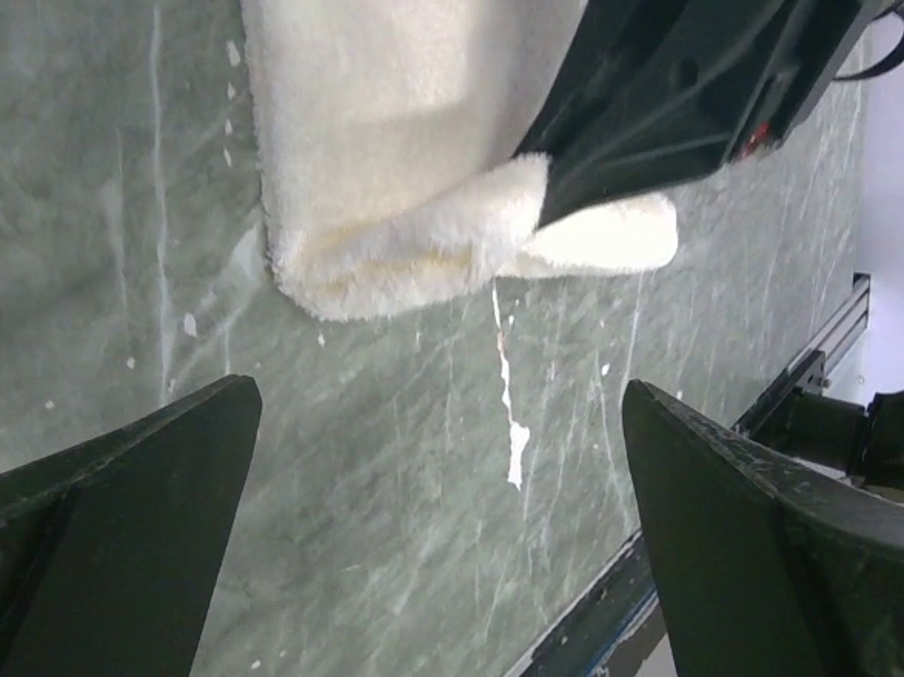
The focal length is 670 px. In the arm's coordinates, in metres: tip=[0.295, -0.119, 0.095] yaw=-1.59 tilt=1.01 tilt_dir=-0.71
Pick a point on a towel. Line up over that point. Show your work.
Towel: at (410, 31)
Going straight down, the gripper lands at: (238, 327)
Error right in the picture ≈ 0.053 m
Error up in the picture ≈ 0.096 m
Picture right, in the arm's axes = (cos(yaw), sin(yaw)) = (cos(-1.59), sin(-1.59)) = (-0.019, -1.000)
Picture up, in the arm's axes = (-sin(yaw), cos(yaw)) = (1.000, -0.019)
Move = error right × picture right + error up × picture up = 0.053 × (-0.019, -1.000) + 0.096 × (1.000, -0.019) = (0.095, -0.055) m
Goal = tip + move = (0.295, -0.119) + (0.095, -0.055) = (0.390, -0.174) m
Length of the move = √(0.095² + (-0.055)²) = 0.110 m
Lined up before moving (within 0.02 m)? 0.110 ≥ 0.02, so no
